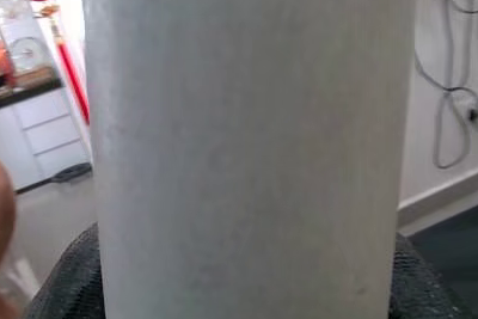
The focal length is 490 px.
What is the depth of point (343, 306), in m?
0.055
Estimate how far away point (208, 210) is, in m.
0.053
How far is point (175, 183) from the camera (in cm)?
5.3
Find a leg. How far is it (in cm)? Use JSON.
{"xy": [246, 161], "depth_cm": 5.2}
